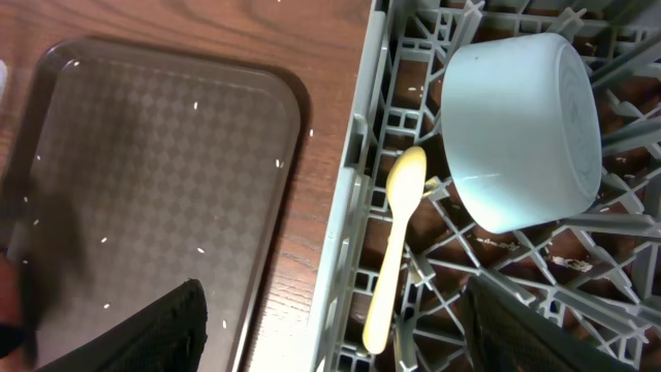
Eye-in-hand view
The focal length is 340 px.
> Determine if the end effector, advanced 60 millimeters along its pointing direction, would still be short of the pale yellow spoon.
Yes
> Looking down from my wrist, is the pale yellow spoon off to my left?
No
